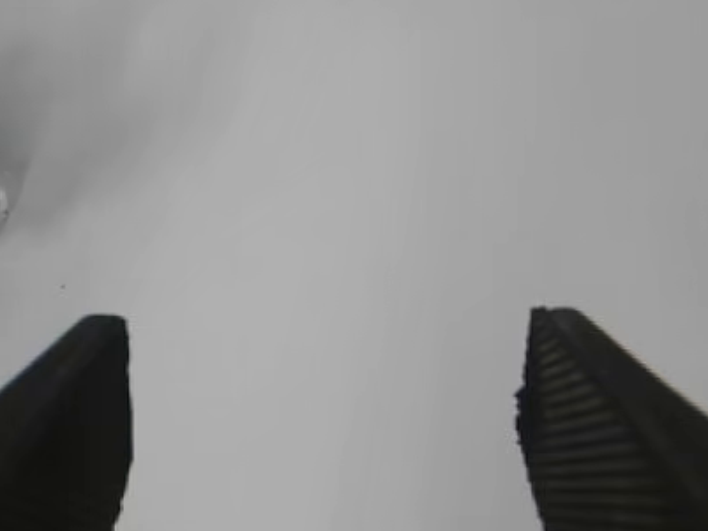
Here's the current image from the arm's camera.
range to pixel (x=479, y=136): 0.481 m.
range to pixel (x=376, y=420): 0.399 m.
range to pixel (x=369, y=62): 0.505 m.
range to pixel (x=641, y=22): 0.529 m.
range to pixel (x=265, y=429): 0.396 m.
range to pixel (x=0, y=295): 0.423 m.
